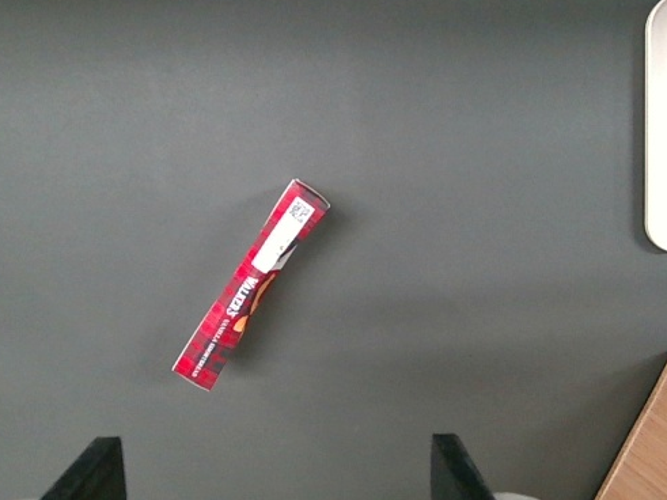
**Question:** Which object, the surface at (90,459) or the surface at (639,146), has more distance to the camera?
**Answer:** the surface at (639,146)

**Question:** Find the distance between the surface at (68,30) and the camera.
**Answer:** 51.9 centimetres

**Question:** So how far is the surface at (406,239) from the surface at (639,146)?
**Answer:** 25.8 centimetres

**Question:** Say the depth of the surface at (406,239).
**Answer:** 56.1 centimetres

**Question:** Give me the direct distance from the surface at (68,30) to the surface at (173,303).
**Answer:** 29.3 centimetres

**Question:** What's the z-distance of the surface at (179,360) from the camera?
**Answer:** 49.4 centimetres

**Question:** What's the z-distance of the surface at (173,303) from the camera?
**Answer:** 56.0 centimetres

